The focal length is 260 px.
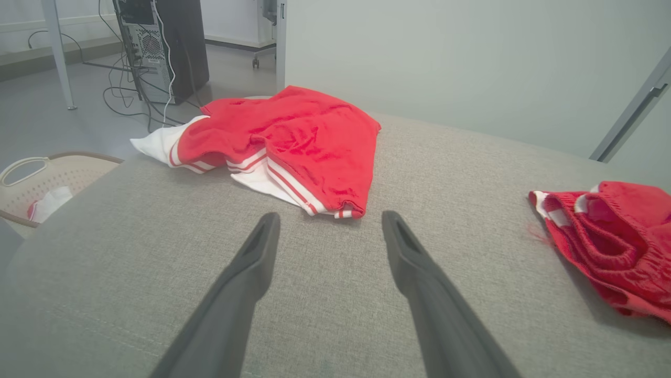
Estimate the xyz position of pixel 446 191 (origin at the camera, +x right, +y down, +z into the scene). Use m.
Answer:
(0.124, -0.011, 0.285)

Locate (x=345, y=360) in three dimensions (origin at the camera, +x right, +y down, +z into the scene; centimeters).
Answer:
(0.7, 10.4, 16.6)

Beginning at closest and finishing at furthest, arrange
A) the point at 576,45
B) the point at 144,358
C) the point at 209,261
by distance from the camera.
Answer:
1. the point at 144,358
2. the point at 209,261
3. the point at 576,45

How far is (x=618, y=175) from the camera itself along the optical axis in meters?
0.392

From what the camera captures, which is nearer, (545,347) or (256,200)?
(545,347)

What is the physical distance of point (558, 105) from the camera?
0.678m

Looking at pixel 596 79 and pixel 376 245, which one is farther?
pixel 596 79

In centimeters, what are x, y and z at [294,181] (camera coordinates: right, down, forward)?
(-4.0, -1.9, 25.5)

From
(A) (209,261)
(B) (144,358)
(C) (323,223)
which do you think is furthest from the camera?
(C) (323,223)

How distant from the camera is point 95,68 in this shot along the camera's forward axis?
1.695 m

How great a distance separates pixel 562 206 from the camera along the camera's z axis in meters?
0.256

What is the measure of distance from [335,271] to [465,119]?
29.15 inches

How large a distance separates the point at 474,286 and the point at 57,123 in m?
1.723

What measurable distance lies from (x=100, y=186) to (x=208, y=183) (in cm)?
11.6

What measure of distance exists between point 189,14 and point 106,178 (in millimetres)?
1450

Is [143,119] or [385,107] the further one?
[143,119]

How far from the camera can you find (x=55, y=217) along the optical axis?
234 mm

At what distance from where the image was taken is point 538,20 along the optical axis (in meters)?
0.585

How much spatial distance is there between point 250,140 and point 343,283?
189 millimetres

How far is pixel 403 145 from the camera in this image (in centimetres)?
36.7

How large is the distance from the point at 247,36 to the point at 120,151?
7.159ft

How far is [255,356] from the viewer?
163 millimetres

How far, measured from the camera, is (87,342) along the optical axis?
16.4cm
